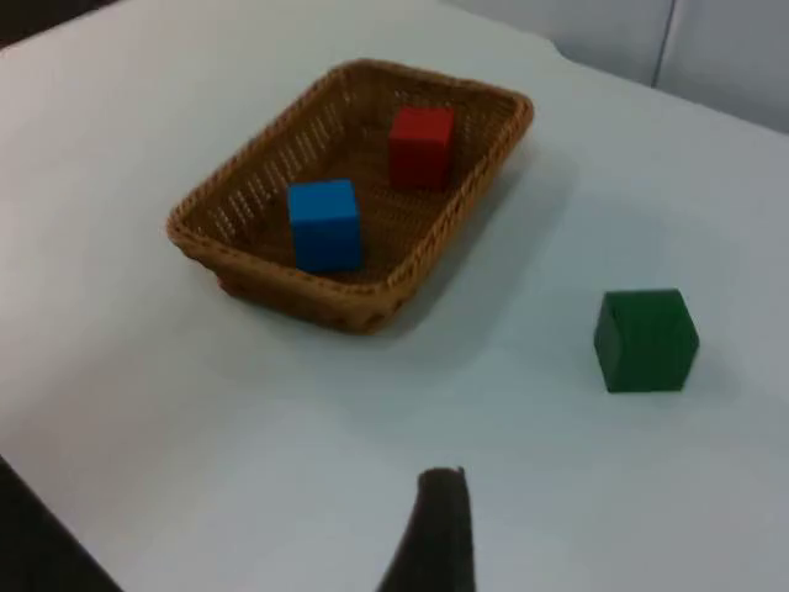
In reality, the larger of the wicker basket at column 228, row 225 and the red cube at column 421, row 135 is the wicker basket.
The wicker basket at column 228, row 225 is offset from the blue cube at column 324, row 212, in the camera's directions, by 7.9 centimetres left, 0.4 centimetres down and 4.4 centimetres forward.
In the photo, the green cube at column 645, row 336 appears, relative to the wicker basket at column 228, row 225, more to the right.
direction to move the red cube at column 421, row 135 to reach the wicker basket at column 228, row 225, left or right: left
In this shot, the vertical image direction of the green cube at column 645, row 336 with respect to the red cube at column 421, row 135 is down.
